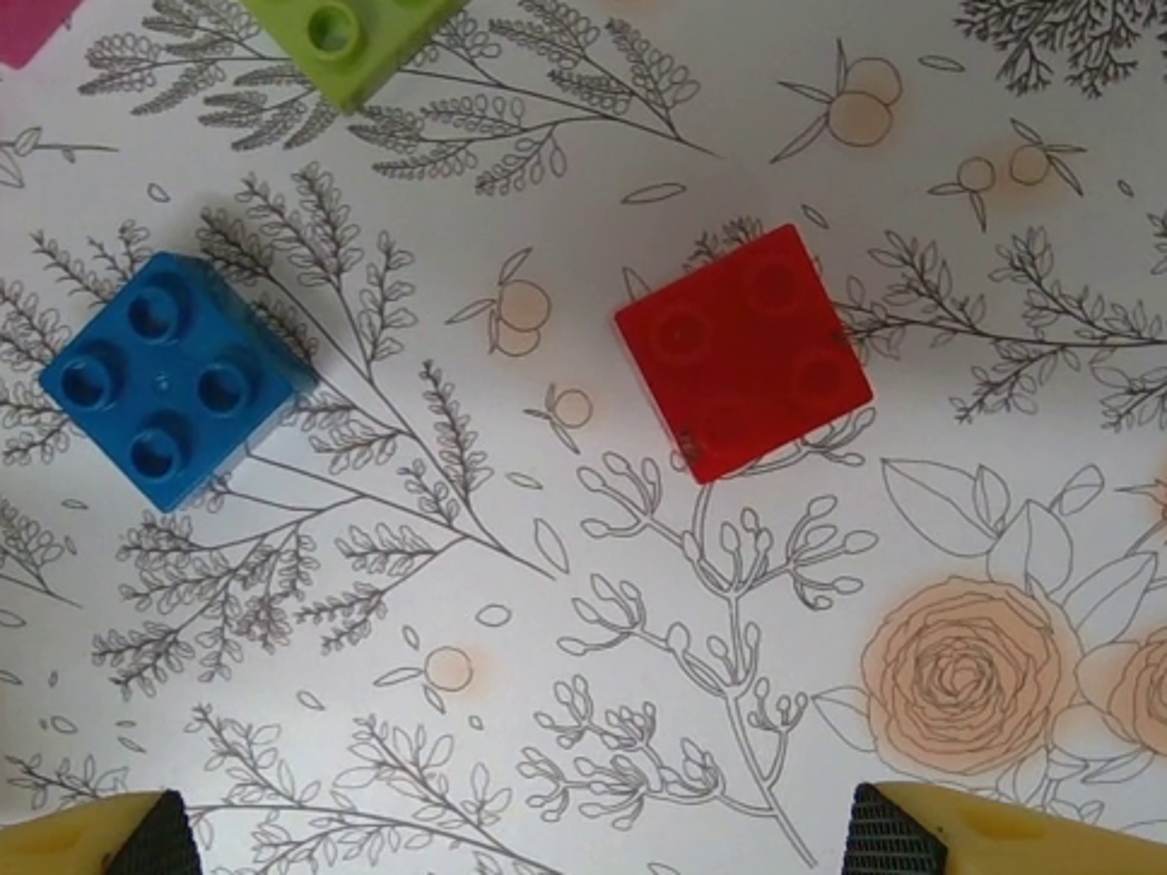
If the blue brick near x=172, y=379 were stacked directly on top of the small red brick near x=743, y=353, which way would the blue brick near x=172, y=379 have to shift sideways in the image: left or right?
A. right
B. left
A
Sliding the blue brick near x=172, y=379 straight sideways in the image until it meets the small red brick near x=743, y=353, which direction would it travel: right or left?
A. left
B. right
B
